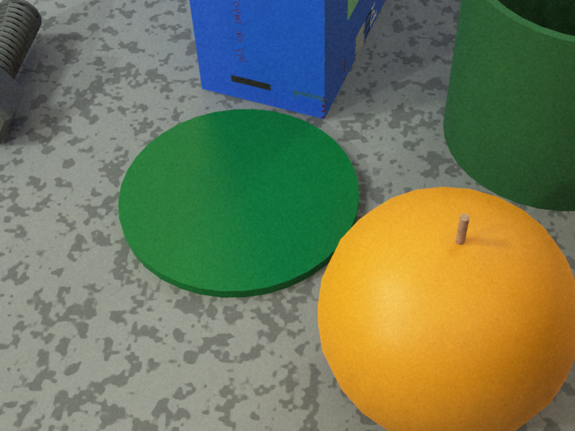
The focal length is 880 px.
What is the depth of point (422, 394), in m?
0.23
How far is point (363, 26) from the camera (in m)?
0.39
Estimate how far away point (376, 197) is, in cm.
34.0
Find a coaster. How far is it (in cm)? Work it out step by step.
Location: (238, 202)
Opposite edges: (118, 203), (359, 203)
Size in the image = 359 - 118 = 241 px
Physical size ≈ 9.2 cm
Distance from the camera = focal length × physical size / size in the image = 880 × 9.2 / 241 = 33.6 cm
